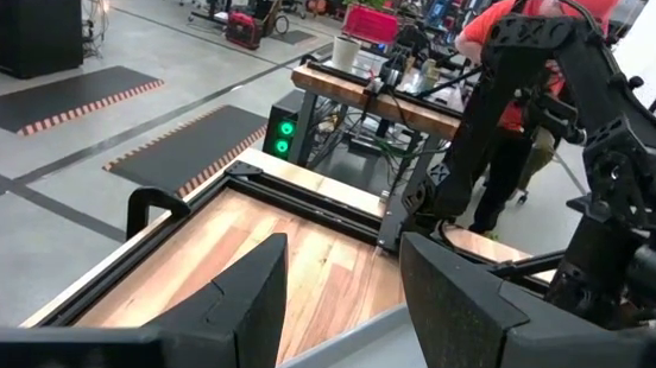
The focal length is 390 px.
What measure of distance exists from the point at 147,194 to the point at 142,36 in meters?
4.614

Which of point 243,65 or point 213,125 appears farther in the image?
point 243,65

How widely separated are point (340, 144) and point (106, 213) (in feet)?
5.465

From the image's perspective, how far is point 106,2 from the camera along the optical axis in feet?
16.661

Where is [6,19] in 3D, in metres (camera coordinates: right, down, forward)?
(-2.210, -1.132, 2.537)

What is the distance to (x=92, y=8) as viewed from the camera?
3.953 metres

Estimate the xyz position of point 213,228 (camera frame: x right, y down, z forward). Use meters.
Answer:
(-0.190, 0.074, 0.631)

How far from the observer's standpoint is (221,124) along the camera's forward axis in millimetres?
3044

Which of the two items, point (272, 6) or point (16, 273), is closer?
point (16, 273)

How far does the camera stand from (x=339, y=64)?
1.921 metres

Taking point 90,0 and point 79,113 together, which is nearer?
point 79,113

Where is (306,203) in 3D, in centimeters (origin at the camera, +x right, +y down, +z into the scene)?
(-4.3, 3.8, 74.7)

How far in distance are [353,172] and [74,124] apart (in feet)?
6.105

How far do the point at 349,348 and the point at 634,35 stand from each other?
17.960ft

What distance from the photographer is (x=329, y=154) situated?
276.1 centimetres

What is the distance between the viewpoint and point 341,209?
758 millimetres

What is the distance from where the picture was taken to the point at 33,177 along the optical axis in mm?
1880

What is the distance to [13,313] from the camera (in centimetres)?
125.3

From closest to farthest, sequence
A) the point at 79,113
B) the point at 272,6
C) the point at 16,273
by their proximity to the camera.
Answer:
1. the point at 16,273
2. the point at 79,113
3. the point at 272,6

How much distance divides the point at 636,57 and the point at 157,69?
5.177 metres

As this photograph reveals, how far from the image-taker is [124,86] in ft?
10.239

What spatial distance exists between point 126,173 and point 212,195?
1.708 metres

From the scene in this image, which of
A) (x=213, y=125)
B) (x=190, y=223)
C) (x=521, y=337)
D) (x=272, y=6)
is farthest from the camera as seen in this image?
(x=272, y=6)
